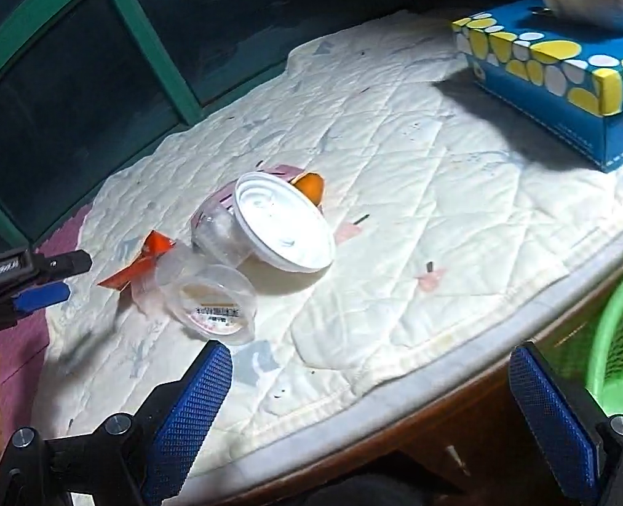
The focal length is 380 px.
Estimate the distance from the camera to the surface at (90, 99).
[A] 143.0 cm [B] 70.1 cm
[B] 70.1 cm
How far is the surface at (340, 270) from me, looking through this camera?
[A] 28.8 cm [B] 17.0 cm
[A] 28.8 cm
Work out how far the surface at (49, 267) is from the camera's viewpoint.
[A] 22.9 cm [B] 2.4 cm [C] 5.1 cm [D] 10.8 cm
[A] 22.9 cm
